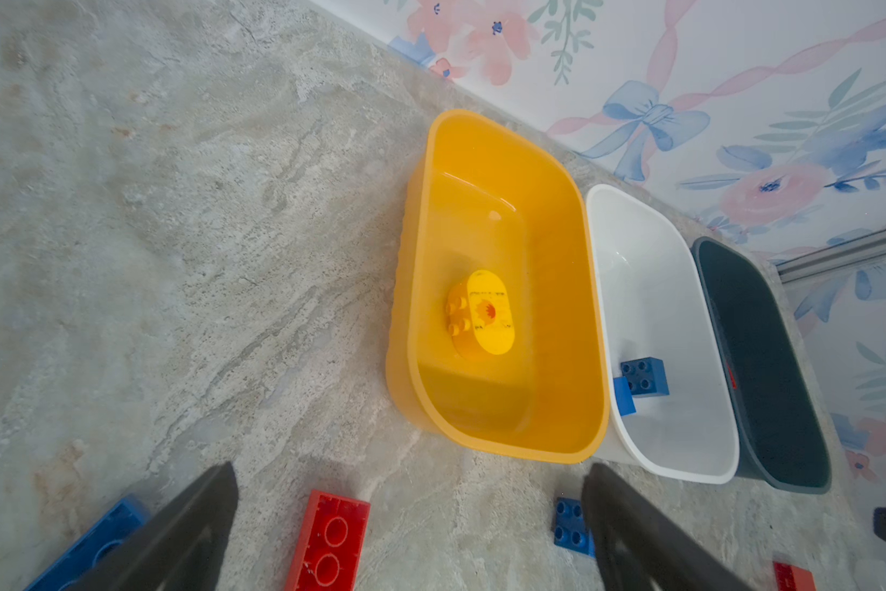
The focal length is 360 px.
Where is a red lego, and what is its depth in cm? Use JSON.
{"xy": [325, 565], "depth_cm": 19.3}
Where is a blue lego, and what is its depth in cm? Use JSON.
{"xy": [644, 372], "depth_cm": 35.2}
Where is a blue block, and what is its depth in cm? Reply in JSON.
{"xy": [573, 538], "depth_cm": 26.3}
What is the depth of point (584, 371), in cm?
27.9
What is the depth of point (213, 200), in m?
0.250
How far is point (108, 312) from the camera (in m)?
0.203
